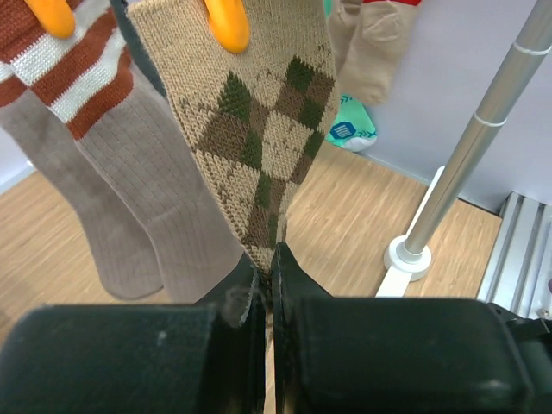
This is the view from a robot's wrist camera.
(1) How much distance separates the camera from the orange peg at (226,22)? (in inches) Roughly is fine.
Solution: It's roughly 3 in from the lens.
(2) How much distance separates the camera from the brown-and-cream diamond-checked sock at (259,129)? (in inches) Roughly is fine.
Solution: It's roughly 4 in from the lens.
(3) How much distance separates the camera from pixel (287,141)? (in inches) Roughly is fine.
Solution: It's roughly 5 in from the lens.
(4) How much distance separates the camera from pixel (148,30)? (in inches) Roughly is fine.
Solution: It's roughly 3 in from the lens.
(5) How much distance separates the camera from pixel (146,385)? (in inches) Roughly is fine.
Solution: It's roughly 1 in from the lens.
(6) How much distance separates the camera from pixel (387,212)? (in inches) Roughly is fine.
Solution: It's roughly 21 in from the lens.
